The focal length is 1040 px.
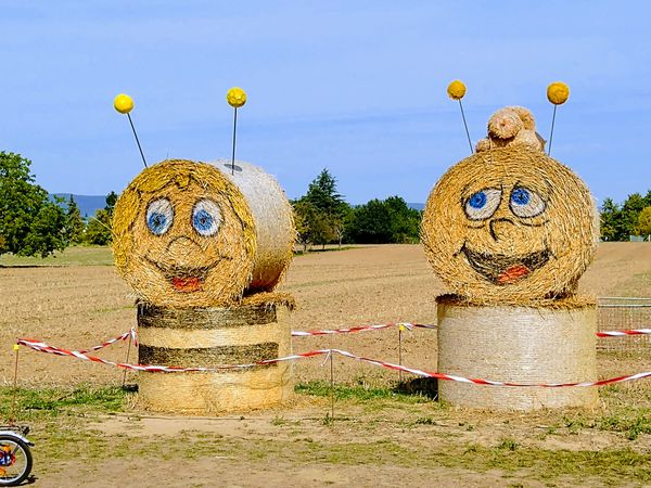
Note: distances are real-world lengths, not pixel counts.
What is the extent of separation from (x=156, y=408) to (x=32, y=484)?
3.40 meters

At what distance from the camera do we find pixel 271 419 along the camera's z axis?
11195 mm

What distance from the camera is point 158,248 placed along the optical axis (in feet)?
39.2

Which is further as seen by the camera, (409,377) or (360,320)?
(360,320)

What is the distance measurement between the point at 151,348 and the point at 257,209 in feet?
6.48

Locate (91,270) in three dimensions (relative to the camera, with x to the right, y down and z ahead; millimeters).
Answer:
(-11093, 1261, 49438)

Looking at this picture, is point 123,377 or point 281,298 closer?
point 281,298

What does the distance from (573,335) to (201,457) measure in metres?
4.42

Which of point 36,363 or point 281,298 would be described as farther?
point 36,363

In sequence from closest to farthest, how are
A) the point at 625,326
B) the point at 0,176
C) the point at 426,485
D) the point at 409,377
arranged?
the point at 426,485, the point at 409,377, the point at 625,326, the point at 0,176

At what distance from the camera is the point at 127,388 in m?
13.4

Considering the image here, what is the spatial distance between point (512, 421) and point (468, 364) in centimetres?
84

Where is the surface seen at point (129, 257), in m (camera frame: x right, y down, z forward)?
(-2.27, 0.16, 12.10)

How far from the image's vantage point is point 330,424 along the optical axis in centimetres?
1080

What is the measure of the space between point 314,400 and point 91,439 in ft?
10.1

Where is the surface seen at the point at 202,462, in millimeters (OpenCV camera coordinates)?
(-1067, 1895, 9031)

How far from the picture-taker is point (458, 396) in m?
11.6

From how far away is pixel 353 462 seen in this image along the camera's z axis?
9023 mm

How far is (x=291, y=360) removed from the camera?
39.9ft

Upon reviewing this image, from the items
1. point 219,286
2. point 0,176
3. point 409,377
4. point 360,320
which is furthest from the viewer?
point 0,176

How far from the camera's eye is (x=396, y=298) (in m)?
29.5

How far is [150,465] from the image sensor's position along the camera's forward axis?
894cm

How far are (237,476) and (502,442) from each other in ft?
9.00
